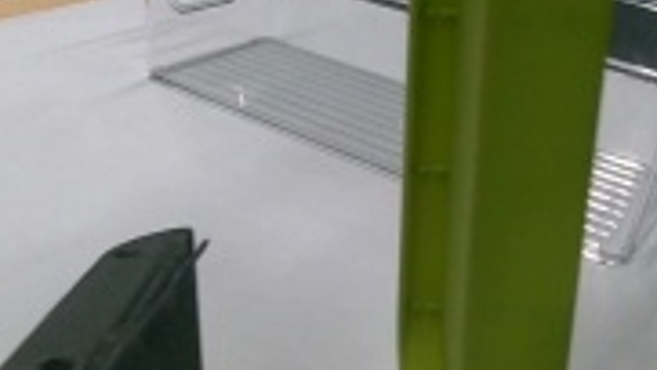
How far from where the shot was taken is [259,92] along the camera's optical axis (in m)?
0.369

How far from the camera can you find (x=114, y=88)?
39.1 cm

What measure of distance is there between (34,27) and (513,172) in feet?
1.384

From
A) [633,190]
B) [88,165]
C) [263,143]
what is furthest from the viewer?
[263,143]

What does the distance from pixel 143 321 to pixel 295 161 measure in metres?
0.259

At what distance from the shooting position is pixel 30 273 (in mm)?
252

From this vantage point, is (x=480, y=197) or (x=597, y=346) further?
(x=597, y=346)

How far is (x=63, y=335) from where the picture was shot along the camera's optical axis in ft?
0.242

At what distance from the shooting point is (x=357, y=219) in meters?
0.298

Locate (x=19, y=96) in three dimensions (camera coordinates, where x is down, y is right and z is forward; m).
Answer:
(-0.040, -0.142, 0.372)

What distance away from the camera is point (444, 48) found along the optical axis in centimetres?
15.4

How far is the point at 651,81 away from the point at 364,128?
0.122 metres

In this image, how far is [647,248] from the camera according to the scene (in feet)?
0.982

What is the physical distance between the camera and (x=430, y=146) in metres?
0.158

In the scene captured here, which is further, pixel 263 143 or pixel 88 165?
pixel 263 143

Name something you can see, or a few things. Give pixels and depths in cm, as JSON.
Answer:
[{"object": "case", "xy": [499, 197], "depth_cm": 8.8}]

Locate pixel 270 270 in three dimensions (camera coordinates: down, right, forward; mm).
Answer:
(29, -19, 264)

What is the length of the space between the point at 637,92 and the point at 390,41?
0.098 metres
